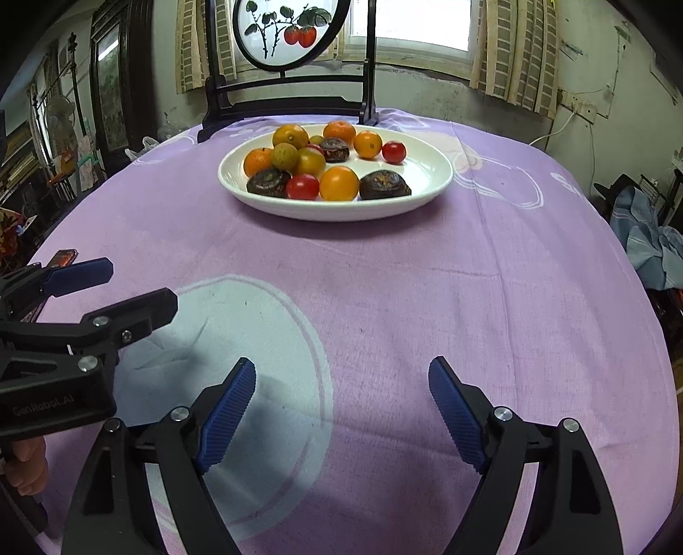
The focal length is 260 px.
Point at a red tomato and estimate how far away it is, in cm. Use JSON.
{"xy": [302, 188], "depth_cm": 21.3}
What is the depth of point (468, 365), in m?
0.138
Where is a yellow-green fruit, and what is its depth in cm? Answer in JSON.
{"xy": [285, 155], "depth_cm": 21.2}
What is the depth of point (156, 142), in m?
0.863
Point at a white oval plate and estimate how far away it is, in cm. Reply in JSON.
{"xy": [425, 170], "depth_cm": 27.9}
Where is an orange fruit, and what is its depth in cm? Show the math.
Pixel: (340, 184)
Endpoints: (319, 183), (359, 183)
Span in pixels = 359 - 319 = 40 px
Physical span: about 3.3 cm
Distance from the camera = focal length * physical span / span in pixels = 260 * 3.3 / 40 = 21.4 cm
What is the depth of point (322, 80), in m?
0.367
